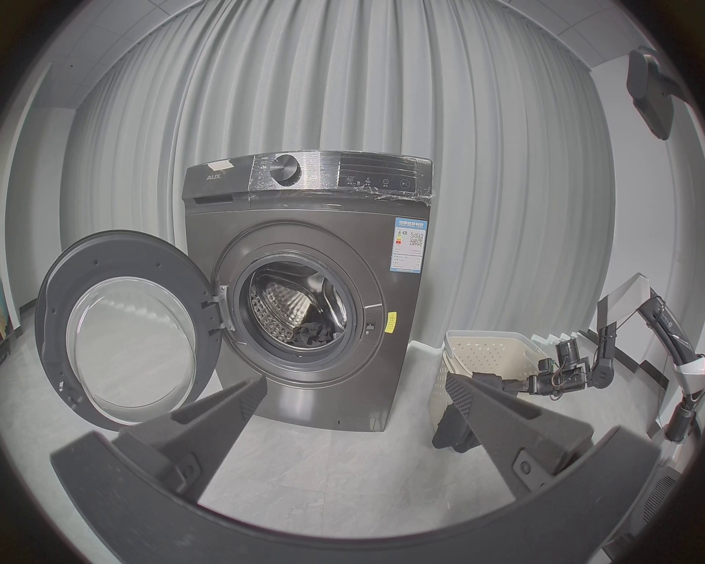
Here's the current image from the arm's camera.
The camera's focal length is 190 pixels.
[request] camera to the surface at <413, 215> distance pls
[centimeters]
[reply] 36.1 centimeters or so.
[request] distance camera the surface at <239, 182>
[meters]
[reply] Around 0.349 meters.
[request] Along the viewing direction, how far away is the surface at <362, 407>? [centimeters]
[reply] 52.7 centimeters, roughly.
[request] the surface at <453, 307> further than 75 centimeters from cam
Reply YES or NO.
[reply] YES.
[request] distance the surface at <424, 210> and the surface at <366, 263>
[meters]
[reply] Estimated: 0.161 meters.
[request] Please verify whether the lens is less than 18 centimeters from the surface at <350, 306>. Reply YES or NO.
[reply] NO.
